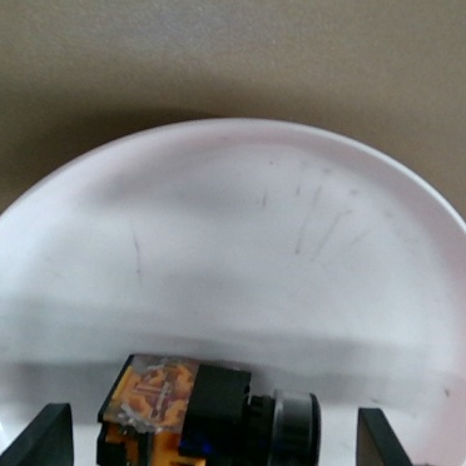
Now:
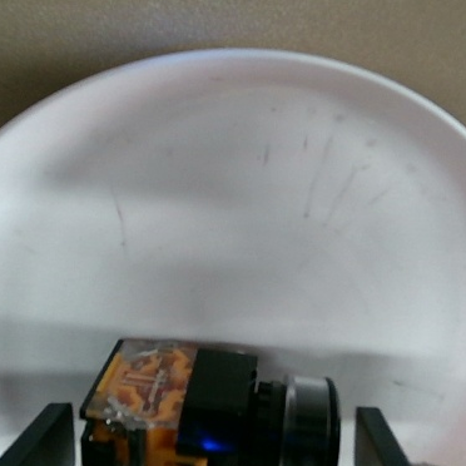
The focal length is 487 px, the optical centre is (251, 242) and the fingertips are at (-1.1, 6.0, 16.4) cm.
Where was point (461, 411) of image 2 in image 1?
[431, 427]
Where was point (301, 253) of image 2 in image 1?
[292, 283]
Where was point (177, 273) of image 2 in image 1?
[183, 297]
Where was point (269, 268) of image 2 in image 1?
[264, 295]
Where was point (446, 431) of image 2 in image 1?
[419, 444]
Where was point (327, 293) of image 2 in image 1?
[314, 318]
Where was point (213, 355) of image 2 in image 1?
[212, 370]
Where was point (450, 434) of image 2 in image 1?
[422, 446]
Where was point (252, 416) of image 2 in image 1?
[245, 424]
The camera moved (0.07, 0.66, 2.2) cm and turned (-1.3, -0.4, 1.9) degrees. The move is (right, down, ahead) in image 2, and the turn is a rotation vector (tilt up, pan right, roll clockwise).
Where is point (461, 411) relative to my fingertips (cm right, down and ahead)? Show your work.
Same point in image 1: (431, 427)
Lens distortion: small
With the camera's turn undone = (431, 427) rotated by (1.3, 0.4, -1.9) degrees = (439, 409)
Shift in x = 439 - 461 = -22 px
Pixels from centre = 439 - 251 = 188 px
Depth = (focal length * move right - pixels from centre * move ahead) / shift = (487 * 0.07 - 188 * 2.2) / (-22) = (34.09 - 413.6) / (-22) = -379.51 / (-22) = 17.3 cm
Right of the camera ≈ 7.6 cm
Down from the camera ≈ 6.1 cm
From the fingertips = (right, down, depth) - fingertips = (7.6, 6.1, 17.3) - (-1.1, 6.0, 16.4) = (8.7, 0.1, 0.9) cm
Between the fingers? no
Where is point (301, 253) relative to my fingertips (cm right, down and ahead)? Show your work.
Same point in image 1: (292, 283)
Lens distortion: small
With the camera's turn undone = (292, 283) rotated by (1.3, 0.4, -1.9) degrees = (297, 270)
Shift in y = 270 - 253 = 17 px
Pixels from centre = 270 - 242 = 28 px
Depth = (focal length * move down - pixels from centre * move ahead) / shift = (487 * 0.66 - 28 * 2.2) / 17 = (321.42 - 61.6) / 17 = 259.82 / 17 = 15.3 cm
Right of the camera = (x - centre x) * depth / focal length = (301 - 251) * 15.3 / 487 = 1.6 cm
Down from the camera = (y - centre y) * depth / focal length = (253 - 242) * 15.3 / 487 = 0.3 cm
From the fingertips = (right, down, depth) - fingertips = (1.6, 0.3, 15.3) - (-1.1, 6.0, 16.4) = (2.7, -5.7, -1.1) cm
Between the fingers? no
